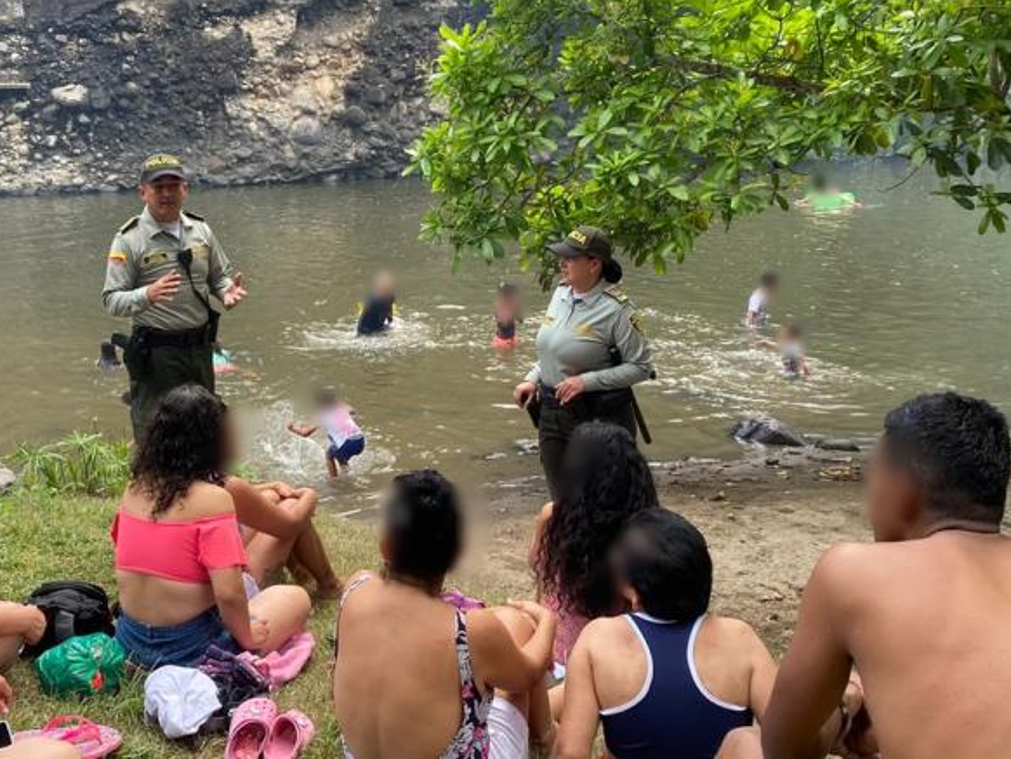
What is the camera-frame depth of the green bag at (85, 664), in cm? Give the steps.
Edge pixels: (34, 663), (125, 663)
Actual span across the line of sight ≈ 35.1 cm
Span in the image = 125 − 34 = 91 px
Focal length ≈ 1040 px
Depth = focal length × actual span ÷ span in the image = 1040 × 35.1 ÷ 91 = 401.1 cm
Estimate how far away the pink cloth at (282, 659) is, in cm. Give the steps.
Edge pixels: (243, 662), (314, 637)
Actual span across the line of sight ≈ 30.6 cm
Span in the image = √((314 − 243)² + (662 − 637)²) = 75 px
Depth = focal length × actual span ÷ span in the image = 1040 × 30.6 ÷ 75 = 424.3 cm
